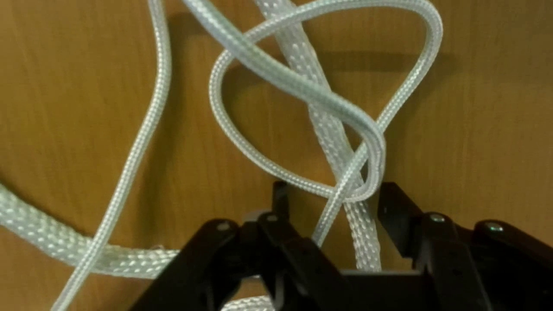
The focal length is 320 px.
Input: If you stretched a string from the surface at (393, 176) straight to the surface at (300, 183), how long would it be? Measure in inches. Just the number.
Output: 2
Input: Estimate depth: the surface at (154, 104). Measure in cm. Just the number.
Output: 15
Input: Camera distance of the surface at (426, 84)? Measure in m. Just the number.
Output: 0.16
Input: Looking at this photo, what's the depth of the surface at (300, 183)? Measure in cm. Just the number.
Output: 17
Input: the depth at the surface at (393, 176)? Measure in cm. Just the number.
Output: 17
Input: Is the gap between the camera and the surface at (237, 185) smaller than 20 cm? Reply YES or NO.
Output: YES
